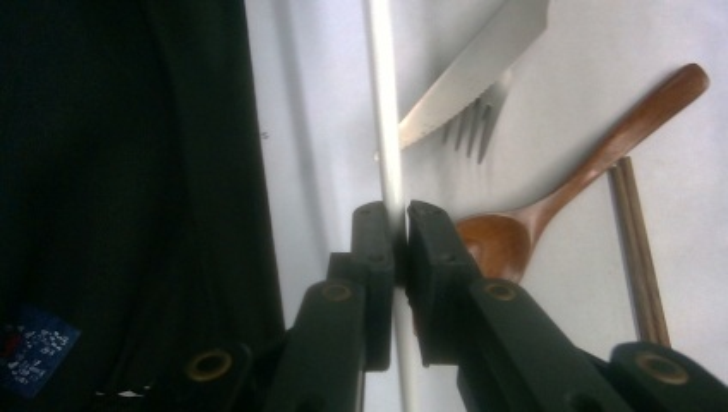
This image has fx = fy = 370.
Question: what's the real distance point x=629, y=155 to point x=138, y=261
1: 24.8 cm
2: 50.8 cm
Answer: 1

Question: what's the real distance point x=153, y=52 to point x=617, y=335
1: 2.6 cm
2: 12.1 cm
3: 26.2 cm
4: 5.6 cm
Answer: 3

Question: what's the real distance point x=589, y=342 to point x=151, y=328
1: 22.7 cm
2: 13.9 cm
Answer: 1

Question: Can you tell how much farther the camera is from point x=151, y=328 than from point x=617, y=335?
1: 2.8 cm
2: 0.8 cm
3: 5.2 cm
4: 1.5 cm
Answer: 1

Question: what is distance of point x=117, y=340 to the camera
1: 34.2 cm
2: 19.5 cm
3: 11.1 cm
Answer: 2

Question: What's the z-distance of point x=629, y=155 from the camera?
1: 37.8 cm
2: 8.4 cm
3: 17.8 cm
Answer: 3

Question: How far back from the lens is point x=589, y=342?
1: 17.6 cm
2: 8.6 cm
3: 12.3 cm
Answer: 1

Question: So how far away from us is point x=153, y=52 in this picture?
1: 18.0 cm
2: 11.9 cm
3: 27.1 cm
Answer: 1

